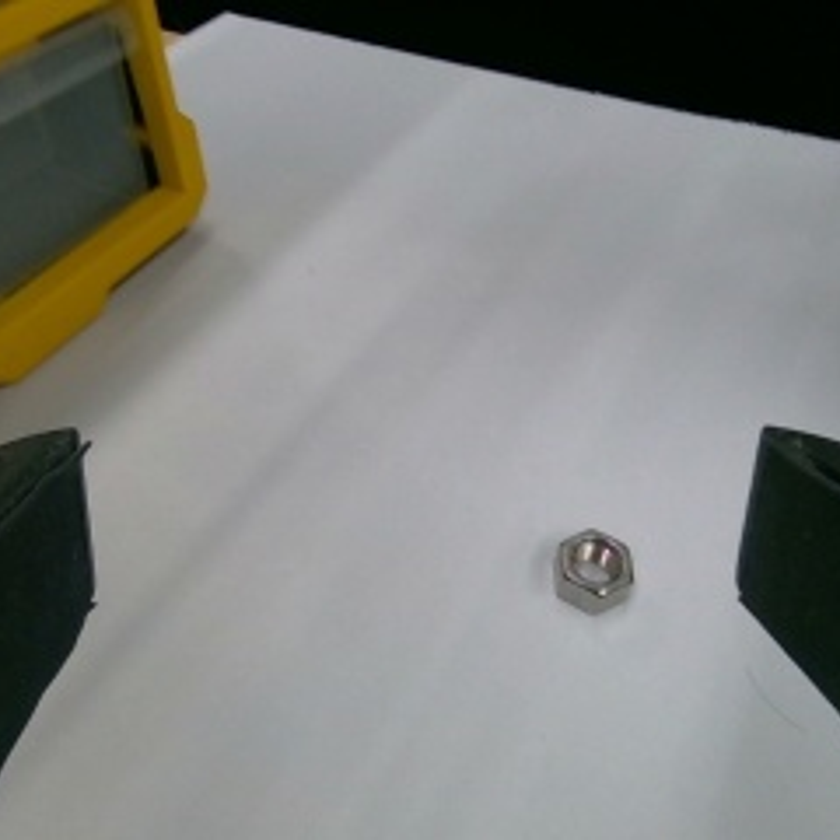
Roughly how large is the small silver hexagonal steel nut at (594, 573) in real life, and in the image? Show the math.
Actual size: about 2.2 cm
Endpoints: (556, 554), (628, 590)
Size in the image = sqrt((628 - 556)^2 + (590 - 554)^2) = 80 px
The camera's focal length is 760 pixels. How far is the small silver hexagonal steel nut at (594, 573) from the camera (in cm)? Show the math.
Depth = focal length * actual size / size in the image = 760 * 2.2 / 80 = 20.9 cm
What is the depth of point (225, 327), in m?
0.31
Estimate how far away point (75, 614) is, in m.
0.09
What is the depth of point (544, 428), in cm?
26.6
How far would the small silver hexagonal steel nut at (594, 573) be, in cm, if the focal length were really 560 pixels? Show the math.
Depth = focal length * actual size / size in the image = 560 * 2.2 / 80 = 15.4 cm
